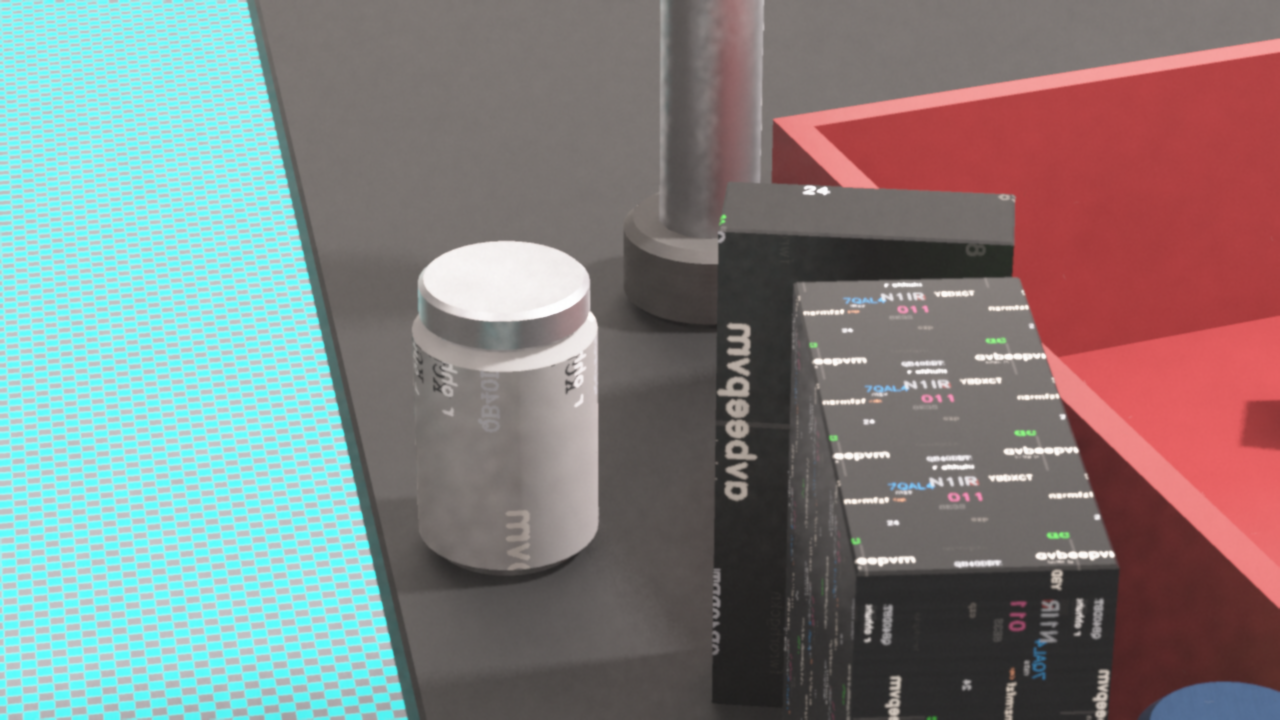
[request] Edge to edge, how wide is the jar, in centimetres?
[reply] 6cm.
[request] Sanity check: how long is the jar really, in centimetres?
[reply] 12cm.
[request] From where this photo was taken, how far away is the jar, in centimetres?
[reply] 116cm.
